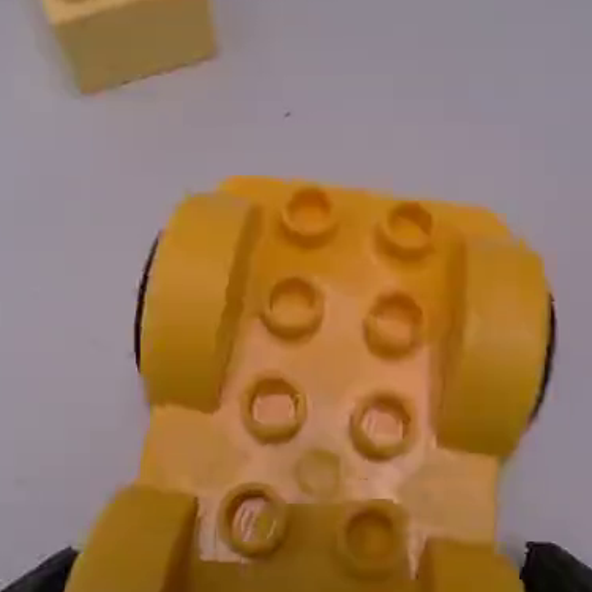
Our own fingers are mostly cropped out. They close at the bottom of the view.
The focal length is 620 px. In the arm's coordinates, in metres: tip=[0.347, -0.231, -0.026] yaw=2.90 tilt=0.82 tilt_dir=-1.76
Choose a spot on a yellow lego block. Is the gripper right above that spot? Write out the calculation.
Yellow lego block: pixel (125, 27)
Spot straight below the gripper: (308, 581)
Error right in the picture ≈ -0.037 m
Error up in the picture ≈ 0.106 m
Picture right, in the arm's axes = (cos(yaw), sin(yaw)) = (cos(2.90), sin(2.90)) = (-0.971, 0.239)
Picture up, in the arm's axes = (-sin(yaw), cos(yaw)) = (-0.239, -0.971)
Move = error right × picture right + error up × picture up = -0.037 × (-0.971, 0.239) + 0.106 × (-0.239, -0.971) = (0.011, -0.112) m
New position = tip + move = (0.347, -0.231) + (0.011, -0.112) = (0.358, -0.343) m
Length of the move = √(0.011² + (-0.112)²) = 0.113 m
Lined up (within 0.02 m)? 0.113 ≥ 0.02, so no
